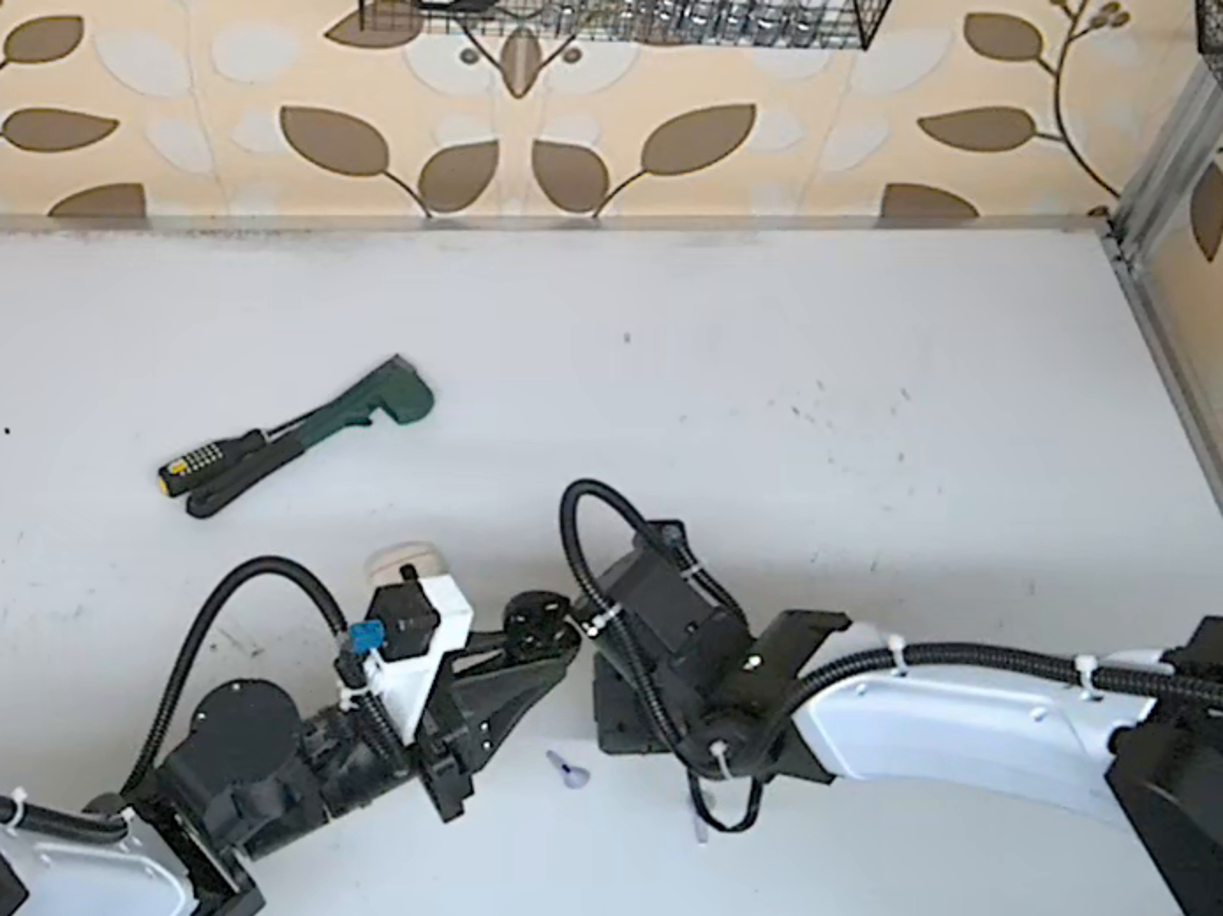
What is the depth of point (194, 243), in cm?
122.0
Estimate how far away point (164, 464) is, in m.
1.031
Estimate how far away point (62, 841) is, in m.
0.558
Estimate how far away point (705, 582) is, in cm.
81.6
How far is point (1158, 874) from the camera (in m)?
0.483
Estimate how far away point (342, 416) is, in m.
1.073
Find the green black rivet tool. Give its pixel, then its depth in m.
(395, 391), 1.087 m
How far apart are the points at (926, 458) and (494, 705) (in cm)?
51.3
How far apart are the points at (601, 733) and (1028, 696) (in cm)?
33.1
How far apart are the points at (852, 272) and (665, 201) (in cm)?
18.7
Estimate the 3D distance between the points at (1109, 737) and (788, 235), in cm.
78.4
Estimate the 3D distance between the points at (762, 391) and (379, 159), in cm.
40.6
